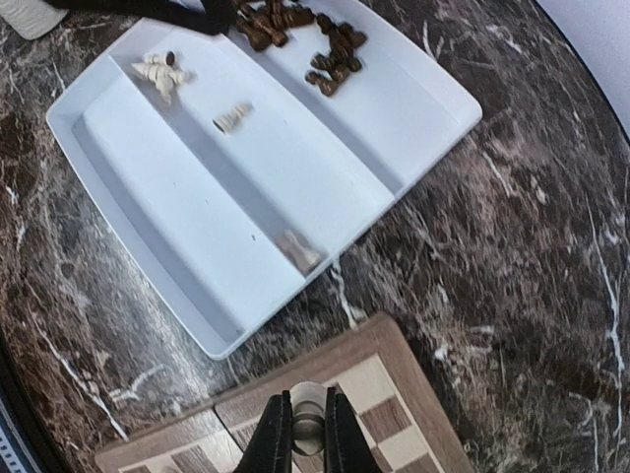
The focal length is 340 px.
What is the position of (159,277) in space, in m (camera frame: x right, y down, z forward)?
(-0.107, 0.029, 0.230)

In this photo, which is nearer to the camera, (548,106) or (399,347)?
(399,347)

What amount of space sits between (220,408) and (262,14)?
323 mm

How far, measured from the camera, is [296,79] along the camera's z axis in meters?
0.259

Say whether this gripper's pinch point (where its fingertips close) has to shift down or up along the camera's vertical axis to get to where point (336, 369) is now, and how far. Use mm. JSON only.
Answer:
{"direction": "down", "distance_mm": 37}

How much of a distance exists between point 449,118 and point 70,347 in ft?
1.280

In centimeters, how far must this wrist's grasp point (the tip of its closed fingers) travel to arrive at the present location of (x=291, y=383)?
13.3

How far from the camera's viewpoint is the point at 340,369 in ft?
0.713

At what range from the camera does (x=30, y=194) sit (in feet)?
0.855

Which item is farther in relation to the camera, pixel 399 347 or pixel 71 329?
pixel 71 329

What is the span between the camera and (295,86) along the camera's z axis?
0.848 ft

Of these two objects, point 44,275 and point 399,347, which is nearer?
point 399,347

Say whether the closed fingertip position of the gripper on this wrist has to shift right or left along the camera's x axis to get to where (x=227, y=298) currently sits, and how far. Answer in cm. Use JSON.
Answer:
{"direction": "left", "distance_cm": 5.9}

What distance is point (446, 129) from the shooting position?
0.251 m

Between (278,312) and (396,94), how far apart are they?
19.9cm

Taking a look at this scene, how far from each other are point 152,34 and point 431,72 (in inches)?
9.83

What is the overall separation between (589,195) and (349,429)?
13.00 inches

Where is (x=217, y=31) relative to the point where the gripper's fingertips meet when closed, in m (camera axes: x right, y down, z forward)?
(-0.040, -0.143, 0.033)

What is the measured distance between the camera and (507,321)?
0.241m

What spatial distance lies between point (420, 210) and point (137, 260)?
212 mm

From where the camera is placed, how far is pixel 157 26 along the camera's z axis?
248 millimetres

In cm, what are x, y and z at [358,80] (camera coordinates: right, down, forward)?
(4.4, -13.0, 25.7)

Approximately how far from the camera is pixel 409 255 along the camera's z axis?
24.8 centimetres

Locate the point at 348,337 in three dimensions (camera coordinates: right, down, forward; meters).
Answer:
(0.029, 0.068, 0.223)

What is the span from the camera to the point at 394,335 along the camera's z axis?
0.717 ft
